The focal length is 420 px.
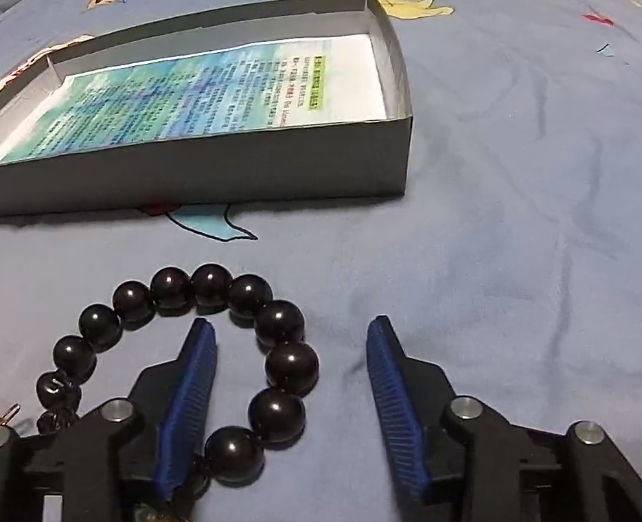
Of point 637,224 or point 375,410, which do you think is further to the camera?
point 637,224

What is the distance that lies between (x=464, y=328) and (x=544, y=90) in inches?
7.38

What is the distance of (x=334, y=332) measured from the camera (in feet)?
0.409

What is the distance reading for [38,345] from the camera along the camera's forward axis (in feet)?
0.435

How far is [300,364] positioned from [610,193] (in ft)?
0.517

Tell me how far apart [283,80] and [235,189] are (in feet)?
0.391

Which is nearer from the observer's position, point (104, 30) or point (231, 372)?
point (231, 372)

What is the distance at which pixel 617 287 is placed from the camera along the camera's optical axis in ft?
0.417

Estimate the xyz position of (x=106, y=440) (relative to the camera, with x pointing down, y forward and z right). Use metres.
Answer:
(0.034, 0.067, -0.039)

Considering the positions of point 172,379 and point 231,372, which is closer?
point 172,379

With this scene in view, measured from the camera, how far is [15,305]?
0.480ft

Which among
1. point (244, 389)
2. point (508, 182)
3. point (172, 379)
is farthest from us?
point (508, 182)

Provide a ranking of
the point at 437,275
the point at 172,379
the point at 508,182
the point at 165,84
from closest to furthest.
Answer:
the point at 172,379 → the point at 437,275 → the point at 508,182 → the point at 165,84

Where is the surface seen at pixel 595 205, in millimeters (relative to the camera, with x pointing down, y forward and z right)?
(-21, 155, 120)

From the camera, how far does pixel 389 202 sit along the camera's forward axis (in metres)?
0.166

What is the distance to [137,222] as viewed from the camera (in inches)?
6.80

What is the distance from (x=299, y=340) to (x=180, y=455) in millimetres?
53

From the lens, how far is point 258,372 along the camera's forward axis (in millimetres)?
118

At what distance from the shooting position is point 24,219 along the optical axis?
0.606 ft

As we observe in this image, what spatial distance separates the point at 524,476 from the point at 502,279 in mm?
77

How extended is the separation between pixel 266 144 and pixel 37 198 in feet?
0.405

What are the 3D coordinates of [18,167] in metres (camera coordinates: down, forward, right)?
(-0.042, 0.159, -0.143)

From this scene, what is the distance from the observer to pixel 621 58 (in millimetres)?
258
